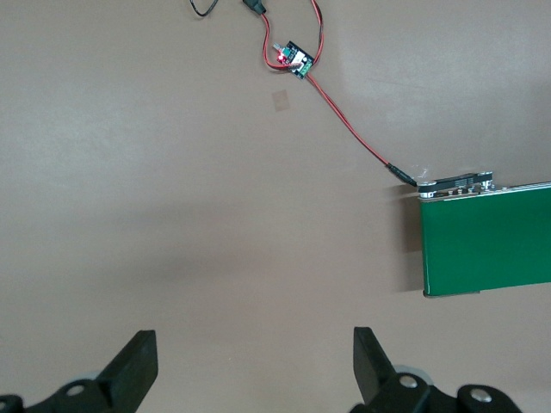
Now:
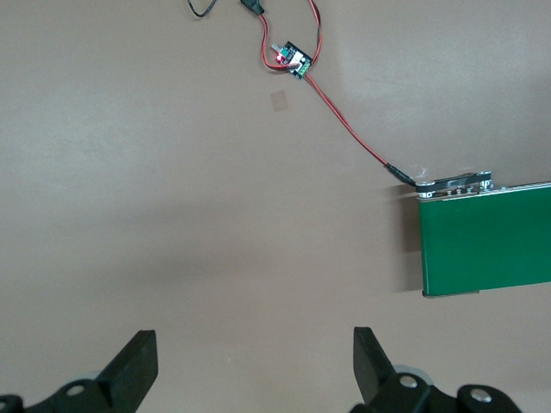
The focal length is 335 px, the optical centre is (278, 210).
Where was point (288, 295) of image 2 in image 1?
[289, 295]
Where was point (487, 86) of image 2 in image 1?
[489, 86]
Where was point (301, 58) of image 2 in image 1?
[303, 58]
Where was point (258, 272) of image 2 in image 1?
[259, 271]
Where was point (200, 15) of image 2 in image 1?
[202, 14]
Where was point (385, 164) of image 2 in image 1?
[386, 164]
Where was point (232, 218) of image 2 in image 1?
[233, 218]
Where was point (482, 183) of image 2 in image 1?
[483, 183]
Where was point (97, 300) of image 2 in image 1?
[98, 299]
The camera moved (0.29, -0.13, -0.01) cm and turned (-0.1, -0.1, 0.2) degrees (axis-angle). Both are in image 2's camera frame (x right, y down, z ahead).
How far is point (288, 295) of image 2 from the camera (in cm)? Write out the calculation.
Same point in image 1: (289, 295)
Lens distortion: small
With the camera's turn undone = (289, 295) rotated by (0.1, 0.1, -0.2) degrees = (290, 294)
Disparity in x = 290 - 288 = 2 px, too small to triangulate
Estimated depth ≈ 59.2 cm
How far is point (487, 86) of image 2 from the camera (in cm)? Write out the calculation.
Same point in image 1: (489, 86)
Lens distortion: small
With the camera's turn undone = (489, 86) rotated by (0.1, 0.1, -0.2) degrees = (490, 84)
Disparity in x = 490 - 487 = 3 px, too small to triangulate
Estimated depth ≈ 51.2 cm
